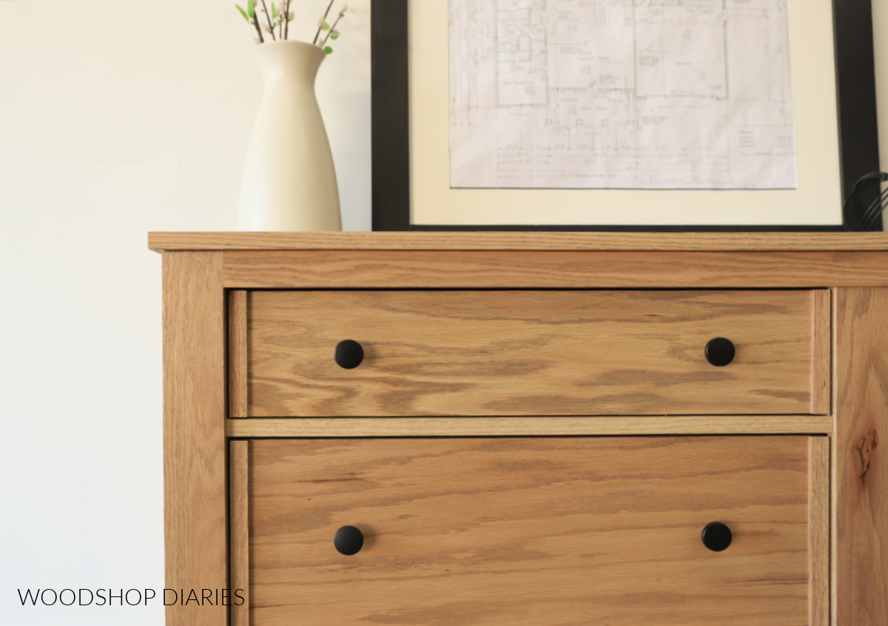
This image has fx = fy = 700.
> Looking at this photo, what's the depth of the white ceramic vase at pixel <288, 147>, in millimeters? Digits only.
811
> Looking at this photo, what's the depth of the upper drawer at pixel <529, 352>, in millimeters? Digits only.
697
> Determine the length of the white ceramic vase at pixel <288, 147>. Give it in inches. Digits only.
8.6
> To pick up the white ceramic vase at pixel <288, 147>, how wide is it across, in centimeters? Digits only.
9.5
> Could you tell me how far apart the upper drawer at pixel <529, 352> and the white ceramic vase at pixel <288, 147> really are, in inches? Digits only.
14.6
